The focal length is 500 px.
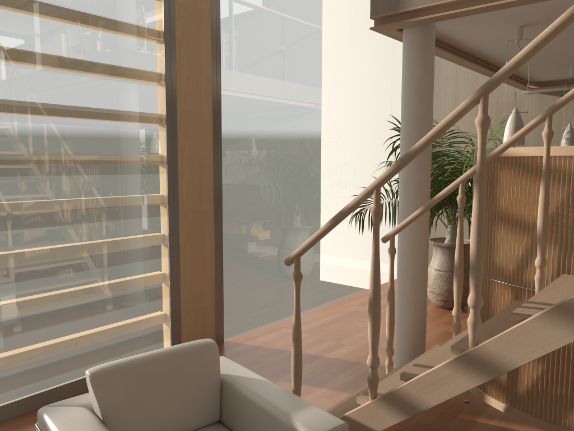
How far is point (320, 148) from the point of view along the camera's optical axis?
527cm

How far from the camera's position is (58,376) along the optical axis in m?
3.24

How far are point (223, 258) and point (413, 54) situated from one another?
227cm

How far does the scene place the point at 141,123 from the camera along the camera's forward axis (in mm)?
3588

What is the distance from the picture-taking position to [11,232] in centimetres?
296

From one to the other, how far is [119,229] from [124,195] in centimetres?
24

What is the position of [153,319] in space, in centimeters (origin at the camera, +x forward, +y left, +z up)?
(378, 101, -79)

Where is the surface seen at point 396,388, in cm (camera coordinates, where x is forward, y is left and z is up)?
(203, -44, -70)

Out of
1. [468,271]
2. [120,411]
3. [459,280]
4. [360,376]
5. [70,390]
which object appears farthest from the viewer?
[468,271]

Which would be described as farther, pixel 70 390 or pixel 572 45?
pixel 572 45

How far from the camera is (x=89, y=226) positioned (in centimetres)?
334

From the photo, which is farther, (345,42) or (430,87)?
(345,42)

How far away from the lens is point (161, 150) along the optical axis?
3.73 metres

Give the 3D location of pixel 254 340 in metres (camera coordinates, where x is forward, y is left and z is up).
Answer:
(4.37, 0.28, -1.10)

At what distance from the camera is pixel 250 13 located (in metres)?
4.36

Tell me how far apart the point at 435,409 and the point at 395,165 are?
75.8 inches

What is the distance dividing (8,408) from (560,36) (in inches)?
177

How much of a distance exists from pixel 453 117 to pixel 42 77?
97.8 inches

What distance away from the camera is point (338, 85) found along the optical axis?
5.45 metres

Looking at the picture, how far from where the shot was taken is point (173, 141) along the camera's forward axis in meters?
3.81

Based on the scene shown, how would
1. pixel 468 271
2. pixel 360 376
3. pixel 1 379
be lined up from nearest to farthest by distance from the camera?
pixel 1 379 → pixel 360 376 → pixel 468 271

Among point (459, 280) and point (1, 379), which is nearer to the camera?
point (459, 280)

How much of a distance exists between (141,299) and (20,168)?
126cm
